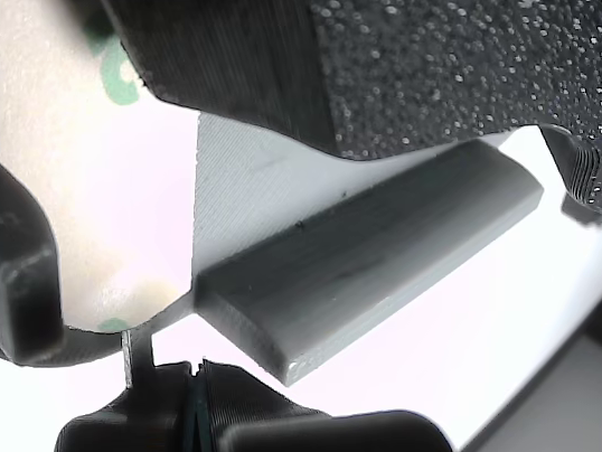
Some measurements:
<question>Find the distance between the grey holder and the camera. Answer in cm. No need to be exact. Format: JSON</question>
<answer>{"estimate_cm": 13}</answer>
<question>With the gripper opened to 5 centimeters, will the grey holder fit between the fingers? Format: JSON</question>
<answer>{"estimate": true}</answer>
